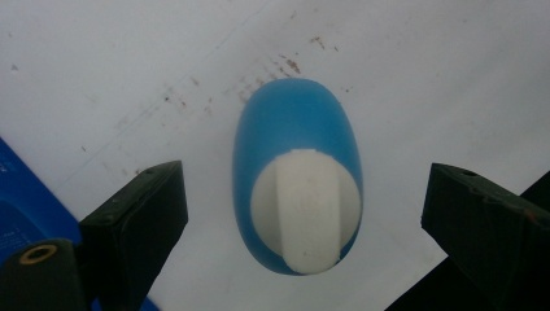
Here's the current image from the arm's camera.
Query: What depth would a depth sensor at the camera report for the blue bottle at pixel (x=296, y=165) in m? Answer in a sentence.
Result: The blue bottle at pixel (x=296, y=165) appears at a camera distance of 0.082 m.
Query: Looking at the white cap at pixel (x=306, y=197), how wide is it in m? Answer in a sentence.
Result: A grasp on the white cap at pixel (x=306, y=197) requires a jaw opening of about 0.032 m.
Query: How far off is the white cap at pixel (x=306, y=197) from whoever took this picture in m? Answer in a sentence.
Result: The distance from the camera to the white cap at pixel (x=306, y=197) is 0.075 m.
